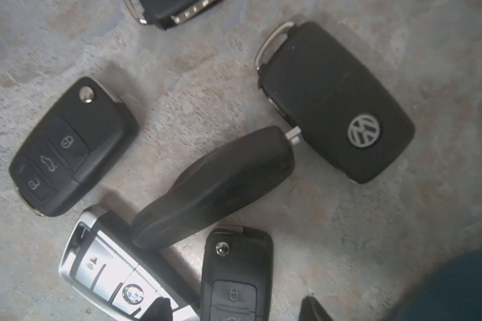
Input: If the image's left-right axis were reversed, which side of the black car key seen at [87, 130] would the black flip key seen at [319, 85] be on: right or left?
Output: Left.
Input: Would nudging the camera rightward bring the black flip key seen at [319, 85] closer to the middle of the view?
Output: Yes.
